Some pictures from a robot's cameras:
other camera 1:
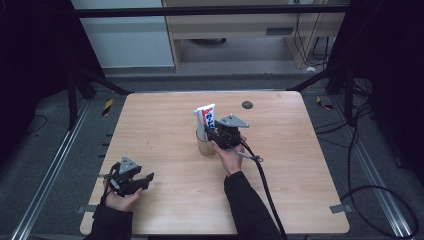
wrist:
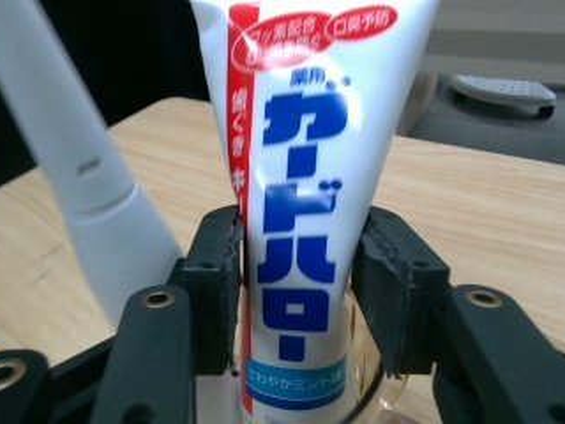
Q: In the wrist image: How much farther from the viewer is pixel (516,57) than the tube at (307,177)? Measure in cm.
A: ~100.9 cm
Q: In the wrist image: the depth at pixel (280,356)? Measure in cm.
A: ~9.4 cm
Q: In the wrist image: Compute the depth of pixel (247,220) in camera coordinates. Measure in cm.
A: ~9.1 cm
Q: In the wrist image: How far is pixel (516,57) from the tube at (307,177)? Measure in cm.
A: ~127.2 cm
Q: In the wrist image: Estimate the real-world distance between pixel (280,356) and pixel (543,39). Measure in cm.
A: ~126.8 cm
